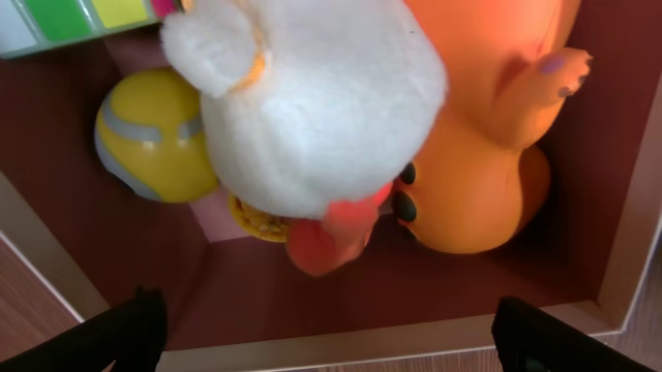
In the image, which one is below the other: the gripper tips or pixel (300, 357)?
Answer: In the image, pixel (300, 357) is below the gripper tips.
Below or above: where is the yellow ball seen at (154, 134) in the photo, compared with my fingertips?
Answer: The yellow ball seen at (154, 134) appears above the fingertips in the photo.
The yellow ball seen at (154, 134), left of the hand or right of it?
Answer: Left, as far as I can tell.
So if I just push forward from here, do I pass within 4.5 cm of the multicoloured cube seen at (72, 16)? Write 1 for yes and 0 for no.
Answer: 0
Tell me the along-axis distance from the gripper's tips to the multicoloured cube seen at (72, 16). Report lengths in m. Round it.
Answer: Something like 0.04 m.
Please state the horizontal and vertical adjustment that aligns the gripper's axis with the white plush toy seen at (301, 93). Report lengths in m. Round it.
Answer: Go 0.01 m to the left and 0.06 m up.
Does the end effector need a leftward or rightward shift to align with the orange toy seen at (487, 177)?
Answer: right
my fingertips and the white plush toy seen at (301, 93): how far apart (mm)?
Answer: I'd put it at 59 mm.
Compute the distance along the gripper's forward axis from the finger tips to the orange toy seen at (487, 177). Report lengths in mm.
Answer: Around 35 mm to go.
